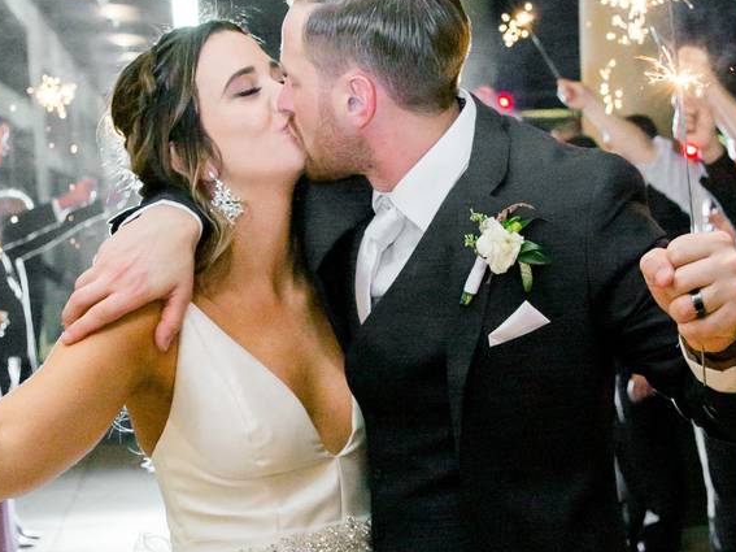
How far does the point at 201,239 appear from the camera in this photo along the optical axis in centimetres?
141

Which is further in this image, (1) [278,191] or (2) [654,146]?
(2) [654,146]

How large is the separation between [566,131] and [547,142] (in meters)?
2.14

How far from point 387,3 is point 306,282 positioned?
1.37 feet

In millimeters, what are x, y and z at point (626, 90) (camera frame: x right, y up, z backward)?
(817, 589, -3329)

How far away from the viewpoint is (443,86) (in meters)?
1.35

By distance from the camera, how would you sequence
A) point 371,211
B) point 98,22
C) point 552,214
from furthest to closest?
1. point 98,22
2. point 371,211
3. point 552,214

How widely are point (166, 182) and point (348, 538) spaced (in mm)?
549

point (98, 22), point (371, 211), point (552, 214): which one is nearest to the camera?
point (552, 214)

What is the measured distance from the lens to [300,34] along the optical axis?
1.40 metres

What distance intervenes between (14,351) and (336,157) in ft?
6.51

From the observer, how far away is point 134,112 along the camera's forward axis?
1466 millimetres

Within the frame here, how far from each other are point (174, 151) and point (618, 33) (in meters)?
2.23

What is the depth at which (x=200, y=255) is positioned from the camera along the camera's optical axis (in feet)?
4.64

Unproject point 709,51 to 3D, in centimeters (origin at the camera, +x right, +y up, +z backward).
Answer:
(101, 66, -311)

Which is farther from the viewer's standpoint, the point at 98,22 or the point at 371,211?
the point at 98,22

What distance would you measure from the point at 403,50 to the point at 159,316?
457 millimetres

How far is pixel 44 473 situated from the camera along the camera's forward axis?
3.57ft

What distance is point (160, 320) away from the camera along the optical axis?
4.20ft

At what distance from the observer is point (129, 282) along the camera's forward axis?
121 centimetres

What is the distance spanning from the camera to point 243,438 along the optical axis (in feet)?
4.33

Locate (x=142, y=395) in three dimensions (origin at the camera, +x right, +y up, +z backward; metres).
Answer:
(-0.29, -0.15, -1.35)

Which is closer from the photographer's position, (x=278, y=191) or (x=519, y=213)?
(x=519, y=213)
